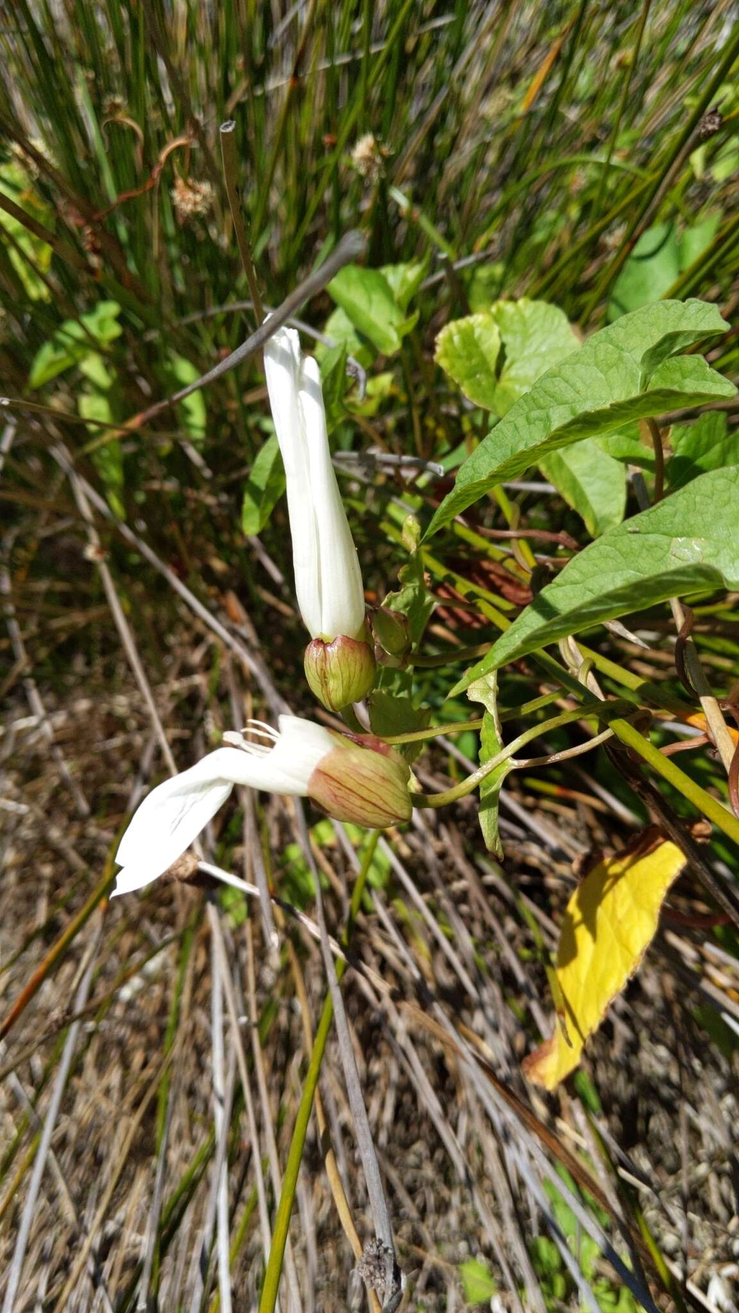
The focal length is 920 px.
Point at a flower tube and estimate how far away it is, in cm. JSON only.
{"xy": [317, 528], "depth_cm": 15.1}
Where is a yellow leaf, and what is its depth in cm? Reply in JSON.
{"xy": [602, 945], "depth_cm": 18.8}
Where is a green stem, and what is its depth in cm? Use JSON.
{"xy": [510, 751], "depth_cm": 14.1}
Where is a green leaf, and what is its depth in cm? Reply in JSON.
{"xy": [597, 395], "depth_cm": 13.9}
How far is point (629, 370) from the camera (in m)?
0.141
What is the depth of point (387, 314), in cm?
21.8
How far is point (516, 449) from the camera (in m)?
0.138
